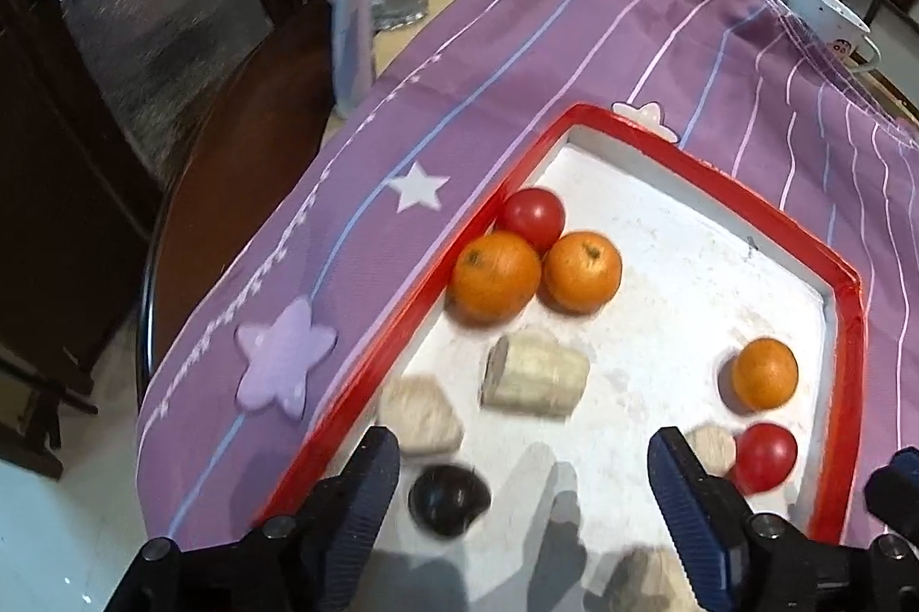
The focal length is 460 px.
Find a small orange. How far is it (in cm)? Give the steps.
Position in the image: (582, 268)
Edges: (553, 300), (611, 243)
Size in pixels = √((611 − 553)² + (300 − 243)²) = 81 px
Physical size ≈ 3.4 cm
Distance from the camera = focal length × physical size / size in pixels = 460 × 3.4 / 81 = 19.3 cm
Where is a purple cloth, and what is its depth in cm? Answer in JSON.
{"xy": [602, 23], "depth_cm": 28.7}
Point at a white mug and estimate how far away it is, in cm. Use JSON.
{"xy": [825, 16], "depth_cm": 32.6}
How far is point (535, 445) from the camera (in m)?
0.17
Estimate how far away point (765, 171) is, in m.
0.28
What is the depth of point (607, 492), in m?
0.17
